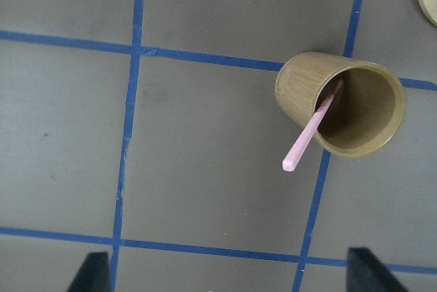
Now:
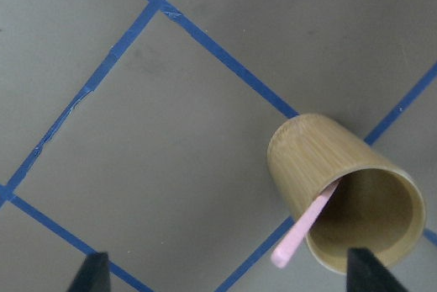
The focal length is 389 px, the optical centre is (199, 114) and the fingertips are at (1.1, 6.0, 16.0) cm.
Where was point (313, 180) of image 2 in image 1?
[306, 106]
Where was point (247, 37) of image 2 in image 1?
[212, 34]
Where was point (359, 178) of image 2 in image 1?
[352, 81]
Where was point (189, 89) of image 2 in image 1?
[195, 95]
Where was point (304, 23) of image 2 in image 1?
out of view
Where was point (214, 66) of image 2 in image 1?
[202, 69]
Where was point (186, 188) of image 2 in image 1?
[237, 165]
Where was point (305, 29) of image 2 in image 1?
[249, 2]
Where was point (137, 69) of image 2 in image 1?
[151, 104]
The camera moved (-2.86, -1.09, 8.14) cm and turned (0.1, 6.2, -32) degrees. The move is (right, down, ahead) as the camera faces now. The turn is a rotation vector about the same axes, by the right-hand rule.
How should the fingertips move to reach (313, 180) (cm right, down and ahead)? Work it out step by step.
Same point in image 1: (306, 106)
Lens distortion: small
Without the rotation = (306, 106) rotated by (-0.1, -6.2, 32) degrees = (252, 152)
Disparity in x = 252 - 313 = -61 px
Pixels from centre = 252 - 199 = 53 px
Depth = (focal length * move right - pixels from centre * move ahead) / disparity = (389 * (-2.86) - 53 * 8.14) / (-61) = (-1112.54 - 431.42) / (-61) = -1543.96 / (-61) = 25.3 cm
Right of the camera = (x - centre x) * depth / focal length = (313 - 199) * 25.3 / 389 = 7.4 cm
Down from the camera = (y - centre y) * depth / focal length = (180 - 114) * 25.3 / 389 = 4.3 cm
From the fingertips = (right, down, depth) - fingertips = (7.4, 4.3, 25.3) - (1.1, 6.0, 16.0) = (6.3, -1.7, 9.3) cm
Would the fingertips close on that exact spot? no
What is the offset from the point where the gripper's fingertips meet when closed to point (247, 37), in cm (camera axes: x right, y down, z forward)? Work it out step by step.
Same point in image 1: (212, 34)
Lens distortion: small
Without the rotation = (212, 34) rotated by (-0.1, -6.2, 32) degrees = (212, 43)
Disparity in x = 212 - 247 = -35 px
Pixels from centre = 212 - 199 = 13 px
Depth = (focal length * move right - pixels from centre * move ahead) / disparity = (389 * (-2.86) - 13 * 8.14) / (-35) = (-1112.54 - 105.82) / (-35) = -1218.36 / (-35) = 34.8 cm
Right of the camera = (x - centre x) * depth / focal length = (247 - 199) * 34.8 / 389 = 4.3 cm
Down from the camera = (y - centre y) * depth / focal length = (37 - 114) * 34.8 / 389 = -6.9 cm
From the fingertips = (right, down, depth) - fingertips = (4.3, -6.9, 34.8) - (1.1, 6.0, 16.0) = (3.2, -12.9, 18.8) cm
Would the fingertips close on that exact spot? no
